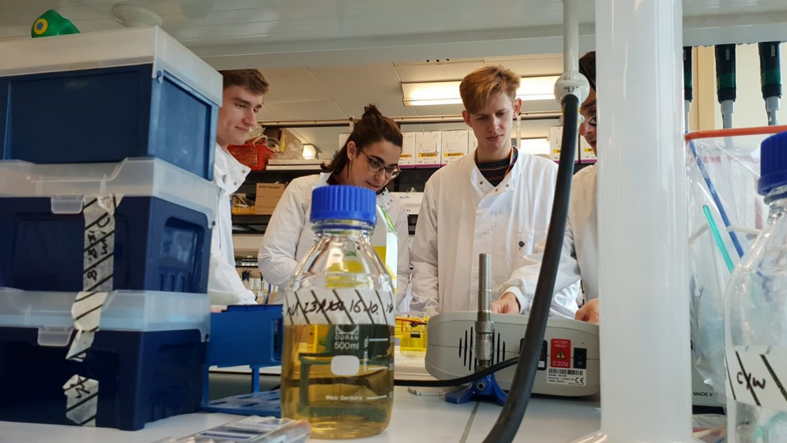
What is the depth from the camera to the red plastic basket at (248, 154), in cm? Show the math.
Opposite edges: (229, 152), (274, 152)
Real size across the line of sight ~ 31.9 cm
Size in the image = 274 - 229 = 45 px
Focal length ~ 540 px
Distance from the camera = focal length * real size / size in the image = 540 * 31.9 / 45 = 382.8 cm
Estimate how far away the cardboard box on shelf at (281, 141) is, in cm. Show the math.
Opposite edges: (266, 140), (300, 140)
Real size across the line of sight ~ 30.1 cm
Size in the image = 300 - 266 = 34 px
Distance from the camera = focal length * real size / size in the image = 540 * 30.1 / 34 = 478.1 cm
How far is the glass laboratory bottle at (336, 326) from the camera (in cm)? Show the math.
Opposite edges: (338, 186), (336, 438)
Real size across the line of sight ~ 19.4 cm
Size in the image = sqrt((338 - 336)**2 + (438 - 186)**2) = 252 px
Distance from the camera = focal length * real size / size in the image = 540 * 19.4 / 252 = 41.6 cm
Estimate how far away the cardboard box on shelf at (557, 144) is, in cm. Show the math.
Opposite edges: (557, 125), (557, 161)
Real size across the line of sight ~ 21.3 cm
Size in the image = 161 - 125 = 36 px
Distance from the camera = focal length * real size / size in the image = 540 * 21.3 / 36 = 319.5 cm
